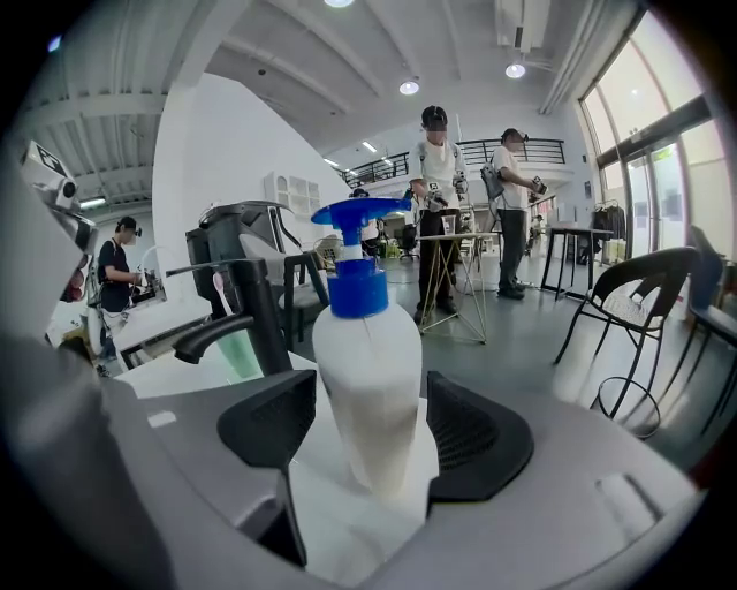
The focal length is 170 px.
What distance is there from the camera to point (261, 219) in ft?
3.483

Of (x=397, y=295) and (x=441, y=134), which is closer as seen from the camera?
(x=441, y=134)

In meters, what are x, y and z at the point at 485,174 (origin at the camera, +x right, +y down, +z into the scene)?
(1.206, -1.200, 1.412)

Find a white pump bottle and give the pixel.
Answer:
(363,346)

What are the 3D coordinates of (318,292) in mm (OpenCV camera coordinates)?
(-210, 8, 704)

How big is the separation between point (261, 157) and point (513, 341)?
145.23 inches

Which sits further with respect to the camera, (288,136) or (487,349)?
(288,136)

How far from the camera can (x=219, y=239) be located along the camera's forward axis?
3.175 feet

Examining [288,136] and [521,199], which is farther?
[288,136]

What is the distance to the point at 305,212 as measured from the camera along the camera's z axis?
2.759 meters

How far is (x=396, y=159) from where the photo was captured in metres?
5.288

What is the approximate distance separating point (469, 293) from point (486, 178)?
1.265 metres

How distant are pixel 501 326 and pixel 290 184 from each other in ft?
10.816

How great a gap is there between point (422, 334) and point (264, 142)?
11.378ft

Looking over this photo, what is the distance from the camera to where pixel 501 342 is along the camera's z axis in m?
0.917

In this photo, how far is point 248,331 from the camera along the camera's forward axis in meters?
0.169

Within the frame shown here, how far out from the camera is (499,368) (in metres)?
0.735

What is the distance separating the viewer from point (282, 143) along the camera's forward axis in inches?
91.01
